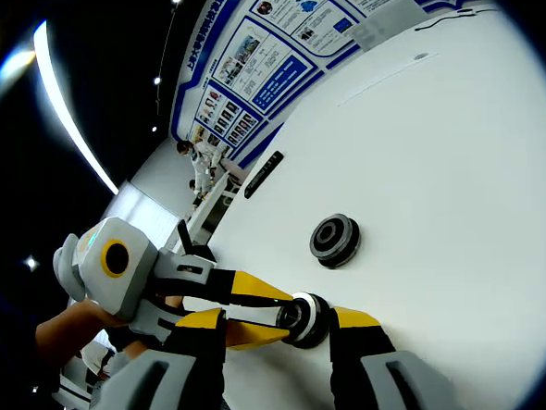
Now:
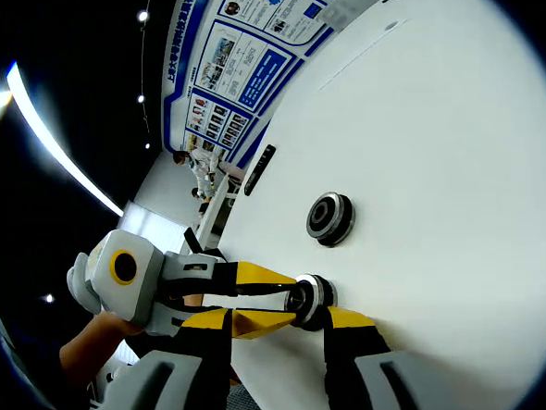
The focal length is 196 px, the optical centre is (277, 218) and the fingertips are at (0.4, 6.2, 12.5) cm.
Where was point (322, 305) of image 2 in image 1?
[318, 325]
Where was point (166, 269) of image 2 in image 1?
[158, 266]
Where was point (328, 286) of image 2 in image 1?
[326, 306]
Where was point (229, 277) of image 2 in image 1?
[224, 284]
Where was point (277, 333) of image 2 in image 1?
[266, 348]
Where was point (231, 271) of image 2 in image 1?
[227, 279]
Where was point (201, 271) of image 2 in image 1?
[195, 274]
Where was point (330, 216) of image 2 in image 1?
[337, 238]
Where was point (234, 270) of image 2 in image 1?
[230, 279]
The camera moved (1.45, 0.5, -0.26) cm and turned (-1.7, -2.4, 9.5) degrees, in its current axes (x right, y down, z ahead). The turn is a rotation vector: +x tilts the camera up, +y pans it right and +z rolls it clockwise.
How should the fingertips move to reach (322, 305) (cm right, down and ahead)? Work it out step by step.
In image 1: (318, 325)
Lens distortion: too large to triangulate
Depth: about 12.1 cm
Right of the camera: about 3.0 cm
Down from the camera: about 5.9 cm
From the fingertips = (right, down, depth) - fingertips = (3.0, 5.9, 12.1) - (0.4, 6.2, 12.5) = (2.6, -0.3, -0.4) cm
If I closed now, would that point be between the fingertips? maybe
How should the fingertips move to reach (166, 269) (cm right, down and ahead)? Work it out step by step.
In image 1: (158, 266)
Lens distortion: too large to triangulate
Depth: about 15.8 cm
Right of the camera: about -10.5 cm
Down from the camera: about 4.8 cm
From the fingertips = (right, down, depth) - fingertips = (-10.5, 4.8, 15.8) - (0.4, 6.2, 12.5) = (-10.9, -1.4, 3.3) cm
If I closed now, would that point be between the fingertips? no
